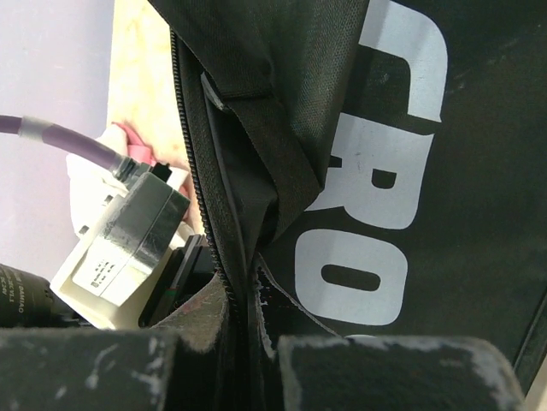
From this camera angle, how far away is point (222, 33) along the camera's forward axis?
107 mm

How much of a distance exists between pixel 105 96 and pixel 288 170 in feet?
2.110

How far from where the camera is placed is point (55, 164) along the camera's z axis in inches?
25.16

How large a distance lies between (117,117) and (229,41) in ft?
1.844

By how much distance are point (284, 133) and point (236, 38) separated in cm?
3.4

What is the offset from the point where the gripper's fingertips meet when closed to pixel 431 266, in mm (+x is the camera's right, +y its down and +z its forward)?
(106, 15, 78)

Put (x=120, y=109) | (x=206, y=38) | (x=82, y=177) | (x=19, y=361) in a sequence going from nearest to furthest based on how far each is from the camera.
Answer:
(x=19, y=361) → (x=206, y=38) → (x=82, y=177) → (x=120, y=109)

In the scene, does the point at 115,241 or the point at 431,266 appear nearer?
the point at 115,241

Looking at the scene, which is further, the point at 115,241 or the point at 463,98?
the point at 463,98

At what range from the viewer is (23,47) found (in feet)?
1.831

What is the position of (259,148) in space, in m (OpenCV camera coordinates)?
(-0.005, -0.018, 0.120)

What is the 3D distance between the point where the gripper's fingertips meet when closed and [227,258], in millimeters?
49

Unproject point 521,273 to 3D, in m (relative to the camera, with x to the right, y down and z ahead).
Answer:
(0.139, 0.038, 0.213)

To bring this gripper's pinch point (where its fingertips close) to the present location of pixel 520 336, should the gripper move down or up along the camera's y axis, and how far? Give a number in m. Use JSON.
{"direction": "down", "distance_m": 0.053}

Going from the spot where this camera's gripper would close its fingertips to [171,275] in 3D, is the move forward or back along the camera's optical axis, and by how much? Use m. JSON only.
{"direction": "forward", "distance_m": 0.041}

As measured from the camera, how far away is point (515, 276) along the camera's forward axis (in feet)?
0.703

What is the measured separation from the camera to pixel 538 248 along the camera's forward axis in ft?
0.684

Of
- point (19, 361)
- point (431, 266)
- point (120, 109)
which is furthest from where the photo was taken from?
point (120, 109)

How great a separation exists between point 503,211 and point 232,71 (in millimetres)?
181

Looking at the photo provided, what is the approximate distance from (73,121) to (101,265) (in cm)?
59.1

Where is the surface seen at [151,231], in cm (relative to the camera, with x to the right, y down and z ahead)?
(-4.8, 1.0, 14.3)

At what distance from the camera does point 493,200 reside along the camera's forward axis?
0.214 m

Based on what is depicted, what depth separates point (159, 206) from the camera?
147mm

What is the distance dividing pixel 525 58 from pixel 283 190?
0.161 metres

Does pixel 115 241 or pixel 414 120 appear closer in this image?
pixel 115 241

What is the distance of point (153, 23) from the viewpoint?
50.6 cm

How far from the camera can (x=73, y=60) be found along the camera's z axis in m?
0.609
